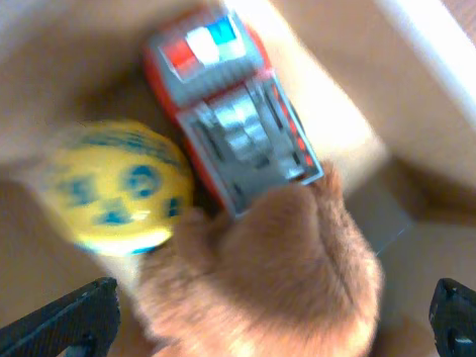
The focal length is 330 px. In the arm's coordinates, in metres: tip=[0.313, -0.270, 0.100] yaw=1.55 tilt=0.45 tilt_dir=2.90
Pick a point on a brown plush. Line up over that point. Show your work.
Brown plush: pixel (260, 290)
Where the gripper would land: (259, 267)
Offset right in the picture ~ 0.000 m
Offset up in the picture ~ -0.008 m
Picture right, in the arm's axes = (cos(yaw), sin(yaw)) = (cos(1.55), sin(1.55)) = (0.021, 1.000)
Picture up, in the arm's axes = (-sin(yaw), cos(yaw)) = (-1.000, 0.021)
Move = offset right * picture right + offset up * picture up = 0.000 * (0.021, 1.000) + (-0.008) * (-1.000, 0.021) = (0.008, 0.000) m
Target = tip + move = (0.313, -0.270) + (0.008, 0.000) = (0.321, -0.270) m
Length of the move = sqrt(0.008**2 + 0.000**2) = 0.008 m
Lined up before the move (within 0.02 m)? 0.008 < 0.02, so yes
